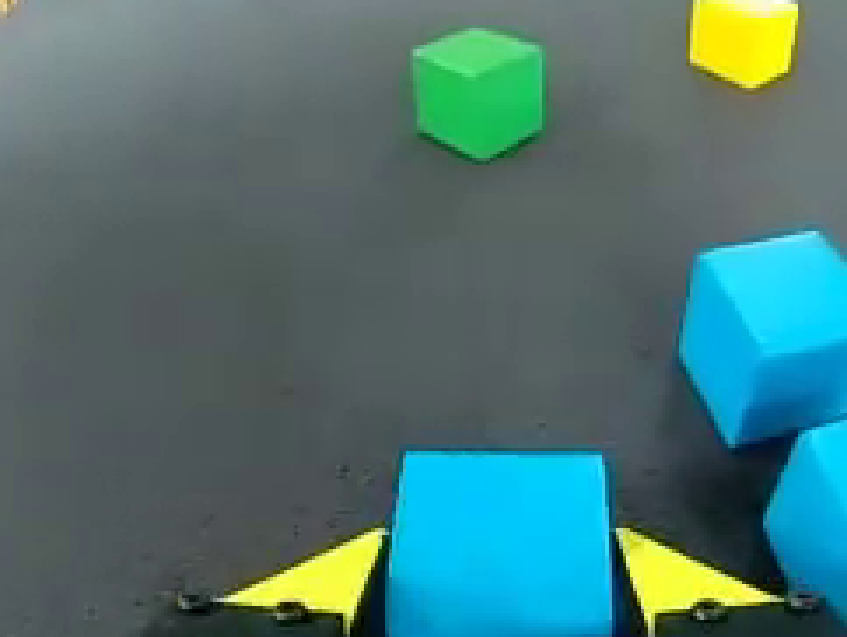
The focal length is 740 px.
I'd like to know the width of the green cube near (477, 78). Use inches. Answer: approx. 1.6 inches
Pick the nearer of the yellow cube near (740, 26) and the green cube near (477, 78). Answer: the green cube
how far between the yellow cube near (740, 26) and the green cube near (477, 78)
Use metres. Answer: approx. 0.110 metres
